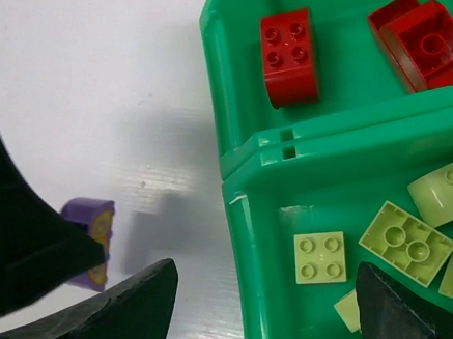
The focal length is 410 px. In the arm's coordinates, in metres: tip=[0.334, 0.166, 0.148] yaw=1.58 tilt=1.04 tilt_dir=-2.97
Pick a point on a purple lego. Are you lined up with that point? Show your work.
Purple lego: at (89, 213)
Where the gripper would land if lowered straight down: (320, 274)
Error right in the picture ~ -0.142 m
Error up in the picture ~ 0.039 m
Picture right, in the arm's axes = (cos(yaw), sin(yaw)) = (cos(1.58), sin(1.58)) = (-0.009, 1.000)
Picture up, in the arm's axes = (-sin(yaw), cos(yaw)) = (-1.000, -0.009)
Move = error right * picture right + error up * picture up = -0.142 * (-0.009, 1.000) + 0.039 * (-1.000, -0.009) = (-0.038, -0.142) m
Goal = tip + move = (0.334, 0.166) + (-0.038, -0.142) = (0.296, 0.024) m
Length of the move = sqrt((-0.038)**2 + (-0.142)**2) = 0.147 m
Lined up (within 0.02 m)? 0.147 >= 0.02, so no
